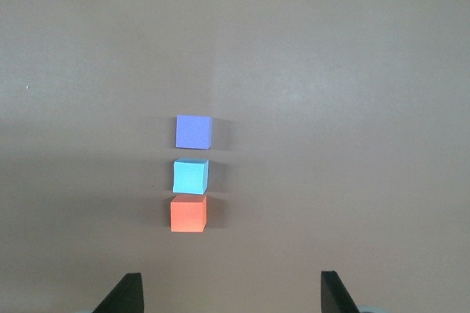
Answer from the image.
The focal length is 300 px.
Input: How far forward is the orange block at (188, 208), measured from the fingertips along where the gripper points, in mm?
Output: 421 millimeters
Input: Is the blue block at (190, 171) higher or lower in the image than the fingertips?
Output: higher
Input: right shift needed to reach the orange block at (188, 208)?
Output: nope
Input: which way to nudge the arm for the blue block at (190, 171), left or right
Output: left
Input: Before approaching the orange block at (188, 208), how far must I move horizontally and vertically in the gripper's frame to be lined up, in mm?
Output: 108 millimeters left, 70 millimeters down
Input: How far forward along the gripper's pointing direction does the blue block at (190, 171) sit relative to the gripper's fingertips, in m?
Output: 0.421 meters
